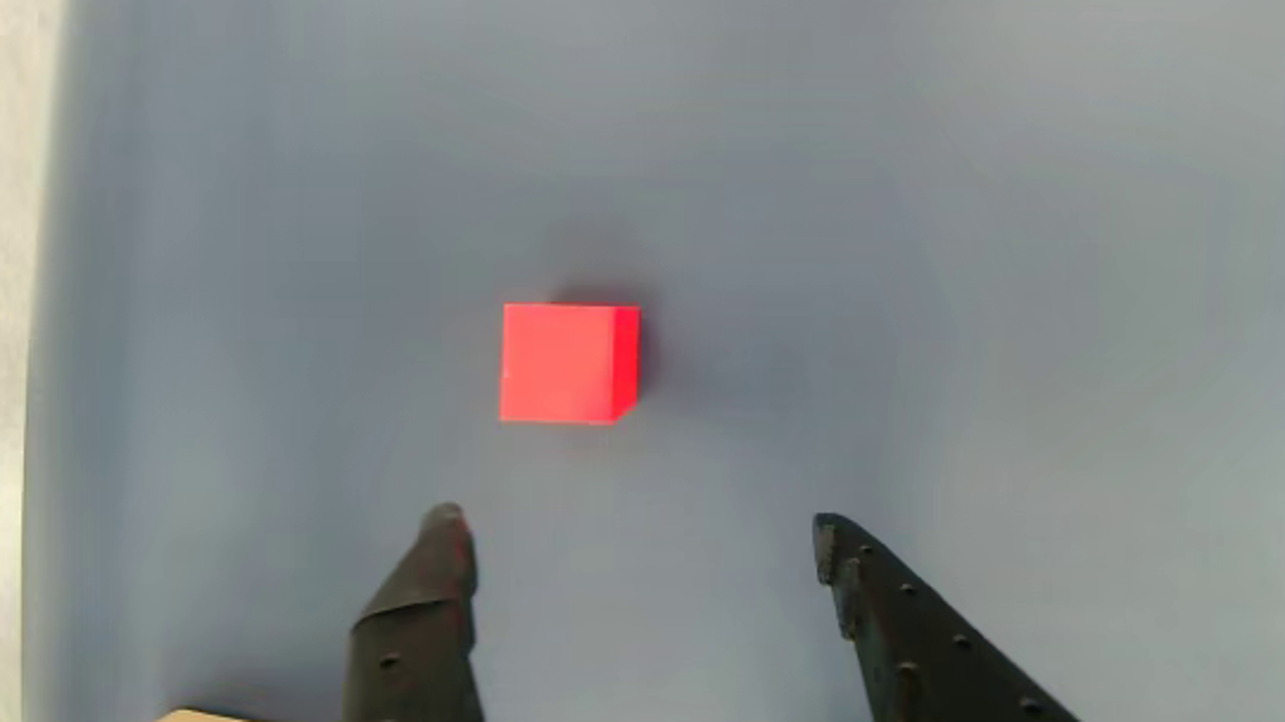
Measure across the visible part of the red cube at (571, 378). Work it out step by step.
True size: about 3.1 cm
Edges: (571, 302), (571, 423)
Apparent size = 423 - 302 = 121 px
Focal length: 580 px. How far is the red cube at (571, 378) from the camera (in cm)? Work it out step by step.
Distance from the camera = focal length * true size / apparent size = 580 * 3.1 / 121 = 14.9 cm
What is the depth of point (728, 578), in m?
0.175
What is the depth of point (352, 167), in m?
0.174
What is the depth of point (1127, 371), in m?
0.163
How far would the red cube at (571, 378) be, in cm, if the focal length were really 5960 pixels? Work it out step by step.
Distance from the camera = focal length * true size / apparent size = 5960 * 3.1 / 121 = 152.7 cm
